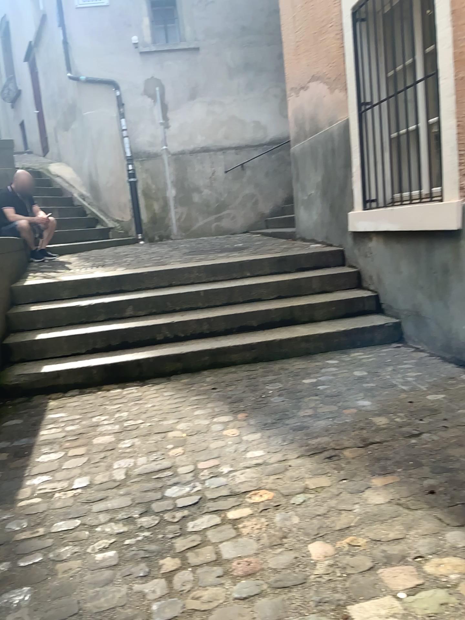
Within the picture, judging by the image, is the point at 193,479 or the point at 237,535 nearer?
the point at 237,535

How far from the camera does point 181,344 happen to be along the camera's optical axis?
3514mm

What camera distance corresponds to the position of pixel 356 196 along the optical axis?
4.02 m

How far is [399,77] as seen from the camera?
3559 millimetres

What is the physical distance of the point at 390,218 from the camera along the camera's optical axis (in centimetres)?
332

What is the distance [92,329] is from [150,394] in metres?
0.92

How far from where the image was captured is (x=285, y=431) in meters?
2.32

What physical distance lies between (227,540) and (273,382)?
1.48 meters

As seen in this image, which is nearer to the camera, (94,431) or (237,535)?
(237,535)

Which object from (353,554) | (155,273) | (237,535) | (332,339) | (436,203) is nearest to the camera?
(353,554)

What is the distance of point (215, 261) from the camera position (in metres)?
4.41

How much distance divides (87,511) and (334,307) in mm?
2530

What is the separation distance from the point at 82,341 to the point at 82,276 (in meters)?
0.92

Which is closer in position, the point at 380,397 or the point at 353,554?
the point at 353,554

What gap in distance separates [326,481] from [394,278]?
200cm

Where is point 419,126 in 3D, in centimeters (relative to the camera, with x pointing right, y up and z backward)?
(119, 112, -328)

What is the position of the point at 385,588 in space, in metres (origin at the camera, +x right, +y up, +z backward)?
(0.38, -0.71, -1.29)

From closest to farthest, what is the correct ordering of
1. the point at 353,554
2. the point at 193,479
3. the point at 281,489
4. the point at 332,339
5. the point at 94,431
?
the point at 353,554 → the point at 281,489 → the point at 193,479 → the point at 94,431 → the point at 332,339

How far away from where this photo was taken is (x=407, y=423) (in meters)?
2.26

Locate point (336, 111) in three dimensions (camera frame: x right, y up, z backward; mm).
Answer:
(844, 1538, -4156)

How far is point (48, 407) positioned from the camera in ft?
9.59

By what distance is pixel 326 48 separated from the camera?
13.3 ft

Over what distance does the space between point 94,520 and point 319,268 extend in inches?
118
